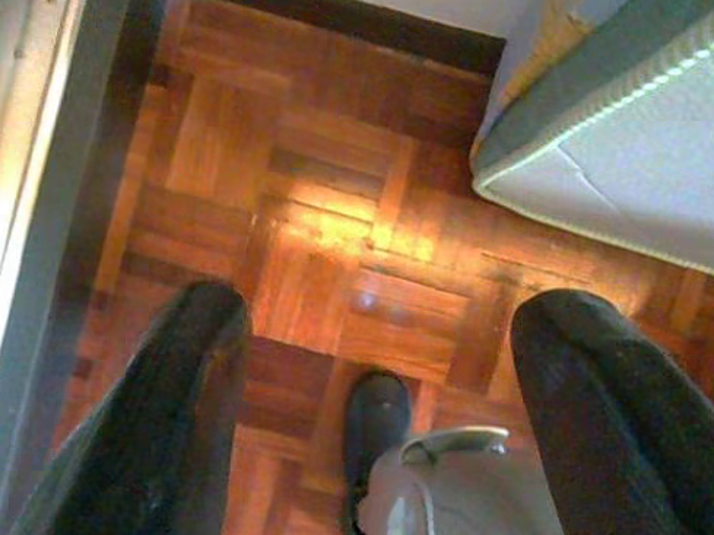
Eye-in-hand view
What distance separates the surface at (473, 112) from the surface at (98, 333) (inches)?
19 inches or so.
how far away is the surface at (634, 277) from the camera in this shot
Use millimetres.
The depth is 672 millimetres.
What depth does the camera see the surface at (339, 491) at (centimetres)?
It's roughly 65 centimetres from the lens.
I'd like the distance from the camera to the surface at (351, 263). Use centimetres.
Its depth is about 66 centimetres.
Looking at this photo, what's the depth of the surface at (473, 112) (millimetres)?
Maybe 660 millimetres.
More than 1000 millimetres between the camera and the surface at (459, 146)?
no
